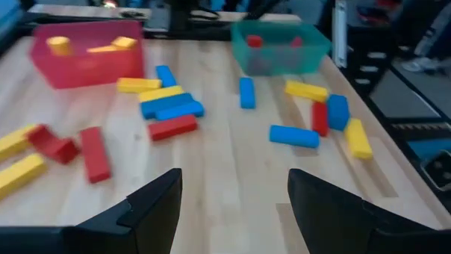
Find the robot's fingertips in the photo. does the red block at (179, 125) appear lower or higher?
Higher.
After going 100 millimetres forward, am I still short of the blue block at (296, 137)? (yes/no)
Yes.
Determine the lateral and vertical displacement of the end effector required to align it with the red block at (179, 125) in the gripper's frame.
65 millimetres to the left, 56 millimetres down.
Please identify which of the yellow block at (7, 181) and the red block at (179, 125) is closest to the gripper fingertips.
The red block.
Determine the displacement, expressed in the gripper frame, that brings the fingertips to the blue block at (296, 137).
115 millimetres to the right, 73 millimetres down, 255 millimetres forward.
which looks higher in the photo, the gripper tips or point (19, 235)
The gripper tips.
